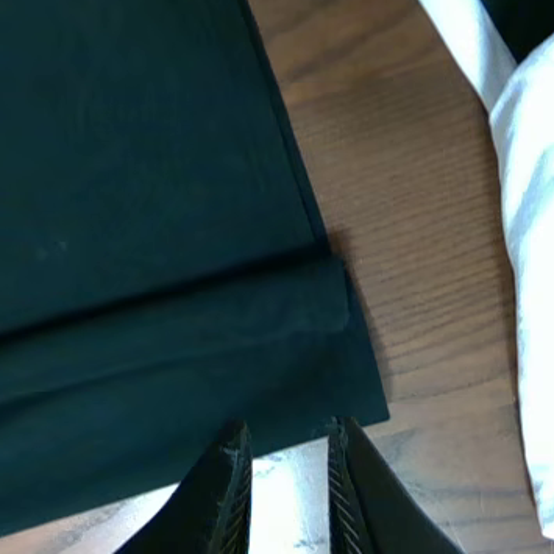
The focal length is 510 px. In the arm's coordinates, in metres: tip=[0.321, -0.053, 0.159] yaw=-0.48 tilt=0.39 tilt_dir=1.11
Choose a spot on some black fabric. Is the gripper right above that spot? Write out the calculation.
Black fabric: pixel (77, 297)
Going straight down, the gripper lands at: (293, 324)
Error right in the picture ≈ -0.114 m
Error up in the picture ≈ 0.013 m
Picture right, in the arm's axes = (cos(yaw), sin(yaw)) = (cos(-0.48), sin(-0.48)) = (0.887, -0.462)
Picture up, in the arm's axes = (-sin(yaw), cos(yaw)) = (0.462, 0.887)
Move = error right · picture right + error up · picture up = -0.114 · (0.887, -0.462) + 0.013 · (0.462, 0.887) = (-0.095, 0.064) m
Target = tip + move = (0.321, -0.053) + (-0.095, 0.064) = (0.226, 0.011) m
Distance to move = √((-0.095)² + 0.064²) = 0.115 m
Lined up (within 0.02 m)? 0.115 ≥ 0.02, so no
